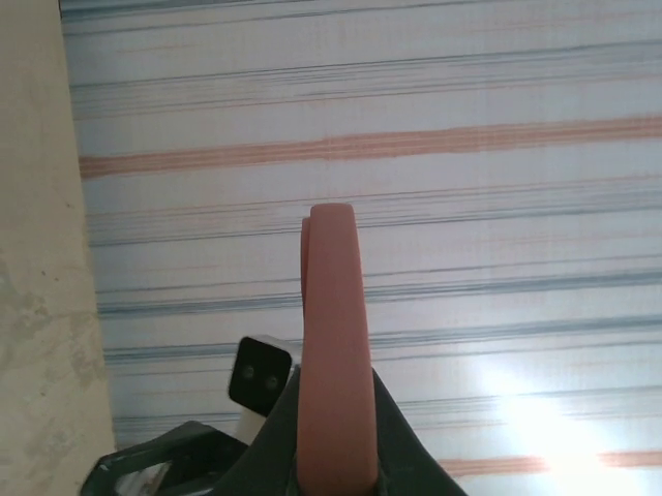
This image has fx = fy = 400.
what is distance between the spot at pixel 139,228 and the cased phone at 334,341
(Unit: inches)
24.2 in or so.

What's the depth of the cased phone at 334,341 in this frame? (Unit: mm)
I'd estimate 74 mm.

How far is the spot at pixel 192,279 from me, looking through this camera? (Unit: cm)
About 62.4 cm.

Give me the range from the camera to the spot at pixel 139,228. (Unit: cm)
The camera is 61.6 cm from the spot at pixel 139,228.

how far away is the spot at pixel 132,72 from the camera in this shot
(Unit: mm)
About 588 mm from the camera.

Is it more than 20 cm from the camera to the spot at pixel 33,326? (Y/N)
Y.

